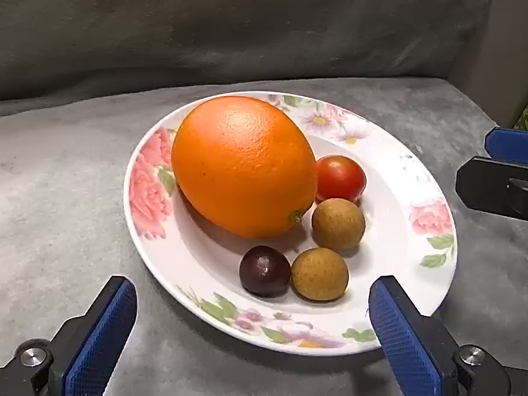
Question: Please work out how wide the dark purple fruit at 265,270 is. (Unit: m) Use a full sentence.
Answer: Side to side, the width of the dark purple fruit at 265,270 is about 0.023 metres.

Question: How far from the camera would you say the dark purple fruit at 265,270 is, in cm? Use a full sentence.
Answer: From the viewpoint of this photo, the dark purple fruit at 265,270 is 16.2 centimetres away.

